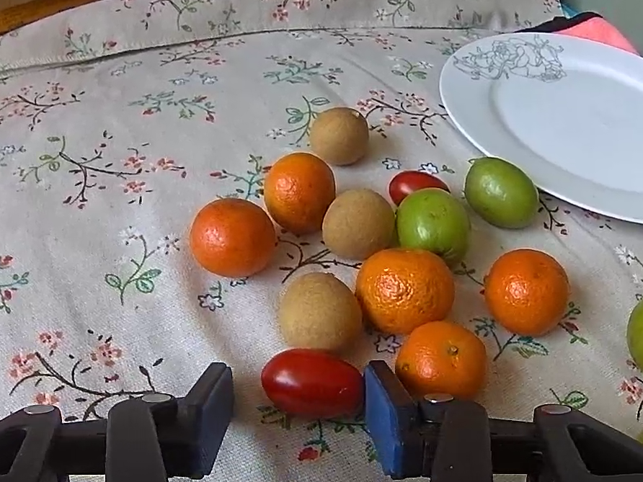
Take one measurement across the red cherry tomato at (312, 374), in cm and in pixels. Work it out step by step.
Actual size ≈ 2.1 cm
Edges: (312, 349), (312, 419)
Size in pixels = 419 − 349 = 70 px
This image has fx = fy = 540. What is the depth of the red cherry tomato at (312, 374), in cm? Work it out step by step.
Distance = focal length × actual size ÷ size in pixels = 540 × 2.1 ÷ 70 = 16.2 cm
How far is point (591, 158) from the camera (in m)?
0.261
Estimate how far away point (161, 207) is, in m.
0.230
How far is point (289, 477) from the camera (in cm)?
14.9
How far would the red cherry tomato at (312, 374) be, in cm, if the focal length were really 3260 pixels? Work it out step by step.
Distance = focal length × actual size ÷ size in pixels = 3260 × 2.1 ÷ 70 = 97.8 cm
